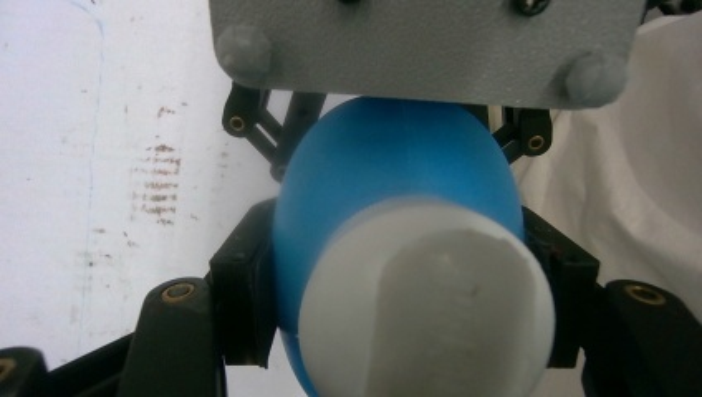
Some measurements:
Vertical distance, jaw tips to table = 22 cm
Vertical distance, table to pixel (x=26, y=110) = 0 cm
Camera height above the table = 33 cm
